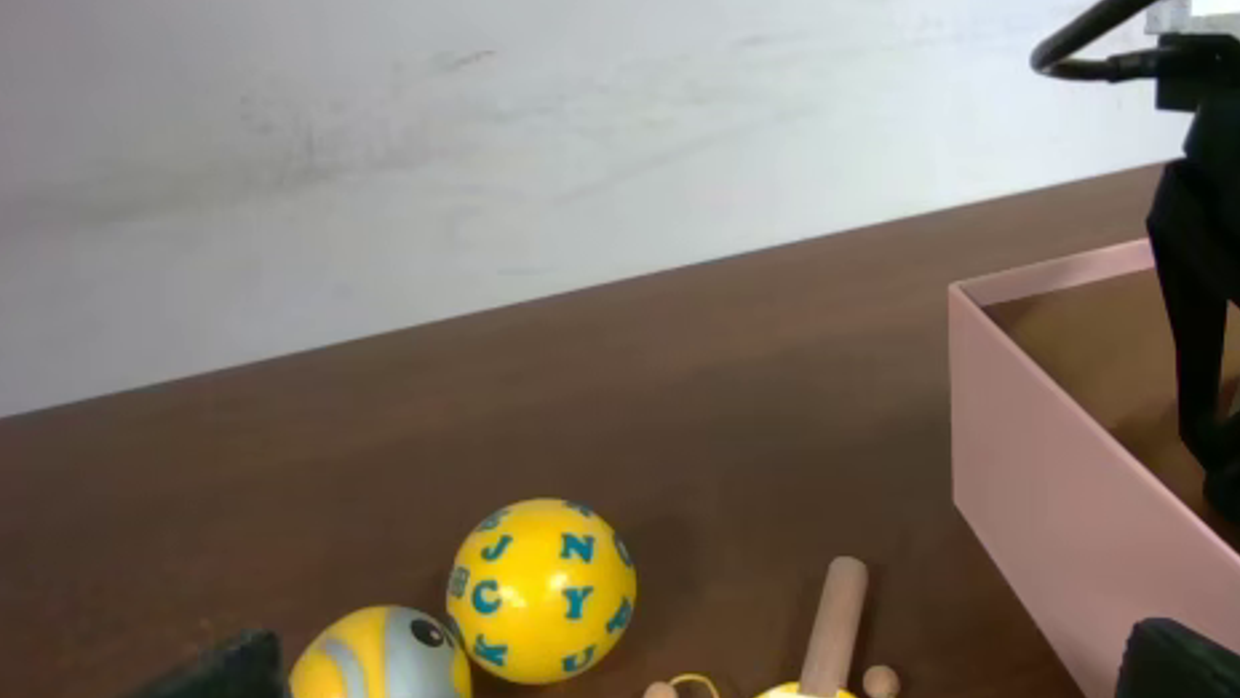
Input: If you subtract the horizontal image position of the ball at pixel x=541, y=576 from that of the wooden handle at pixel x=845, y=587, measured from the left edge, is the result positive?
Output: yes
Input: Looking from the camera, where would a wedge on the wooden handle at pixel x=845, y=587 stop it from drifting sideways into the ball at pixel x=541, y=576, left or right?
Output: left
